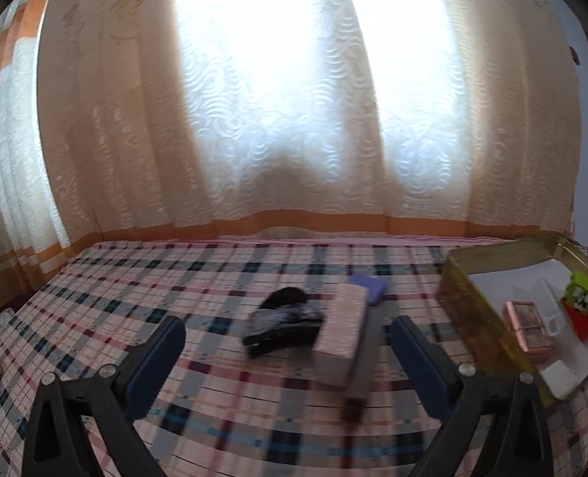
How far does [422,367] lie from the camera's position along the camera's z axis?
0.234 ft

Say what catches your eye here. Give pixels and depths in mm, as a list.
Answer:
- checked bedspread (213, 395): 155 mm
- patterned curtain (294, 113): 323 mm

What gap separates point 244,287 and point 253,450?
7.46 inches

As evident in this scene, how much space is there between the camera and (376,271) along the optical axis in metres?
0.292

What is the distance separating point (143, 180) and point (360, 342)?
0.418 meters

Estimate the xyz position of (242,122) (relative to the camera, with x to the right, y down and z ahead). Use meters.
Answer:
(-0.074, -0.171, 0.328)

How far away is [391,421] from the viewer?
0.409ft

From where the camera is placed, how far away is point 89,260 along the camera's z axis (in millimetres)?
378

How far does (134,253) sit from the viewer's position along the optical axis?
0.391 metres

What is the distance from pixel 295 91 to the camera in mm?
303

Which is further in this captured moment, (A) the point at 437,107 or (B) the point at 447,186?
(B) the point at 447,186

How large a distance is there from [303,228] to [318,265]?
10.3 cm

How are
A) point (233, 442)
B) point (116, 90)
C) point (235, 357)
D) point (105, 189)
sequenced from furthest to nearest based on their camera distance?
point (105, 189) > point (116, 90) > point (235, 357) > point (233, 442)

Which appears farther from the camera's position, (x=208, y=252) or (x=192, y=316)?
(x=208, y=252)

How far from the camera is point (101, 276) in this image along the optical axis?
1.042 feet

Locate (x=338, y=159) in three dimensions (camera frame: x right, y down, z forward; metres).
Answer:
(0.060, -0.108, 0.321)

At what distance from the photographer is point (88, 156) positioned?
348mm

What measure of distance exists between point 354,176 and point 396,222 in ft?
0.343
